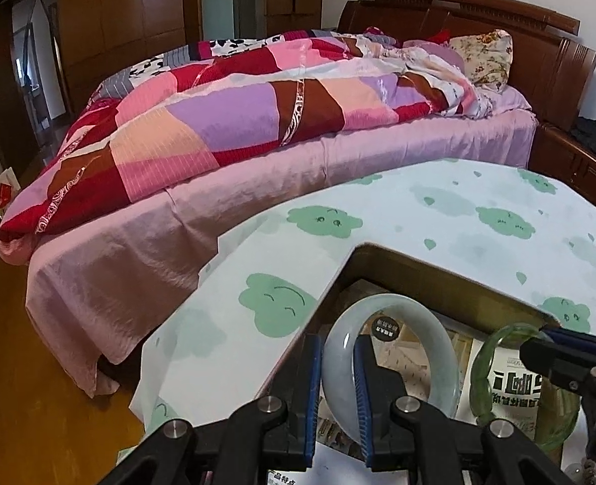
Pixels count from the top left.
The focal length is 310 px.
Prompt: Range to the spot at (486, 73)? Reply in plain English.
Response: That's 108.5 cm.

Prompt: Depth reading at the spot at (301, 157)? Reply in plain English.
Response: It's roughly 70.4 cm from the lens.

Prompt: what depth is the spot at (489, 293) at
Reply in plain English.
Response: That's 15.9 cm.

Prompt: Under 39 cm from the camera, the spot at (295, 252)? Answer yes or no.
Response: yes

Prompt: How far back from the lens is the spot at (286, 21)? Reply in plain English.
Response: I'd say 256.1 cm.

